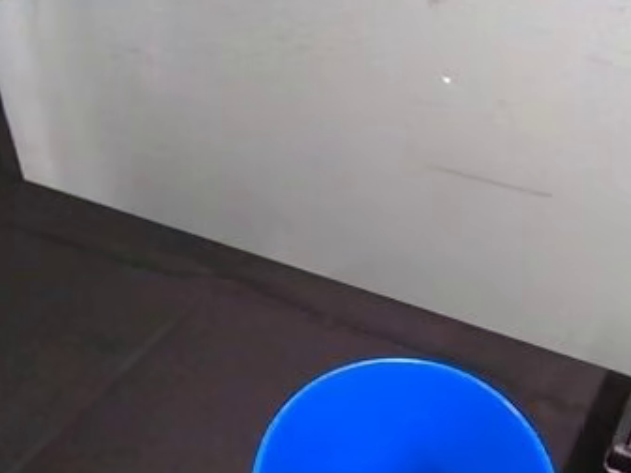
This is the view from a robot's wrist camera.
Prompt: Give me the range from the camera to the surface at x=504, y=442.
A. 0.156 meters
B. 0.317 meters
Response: A

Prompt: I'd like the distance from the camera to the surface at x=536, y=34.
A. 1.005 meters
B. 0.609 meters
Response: B

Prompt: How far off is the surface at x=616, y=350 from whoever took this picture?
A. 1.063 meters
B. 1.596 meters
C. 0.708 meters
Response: C

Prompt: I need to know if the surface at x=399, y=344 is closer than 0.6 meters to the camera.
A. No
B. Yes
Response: B

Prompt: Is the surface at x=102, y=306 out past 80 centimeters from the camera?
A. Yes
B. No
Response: B

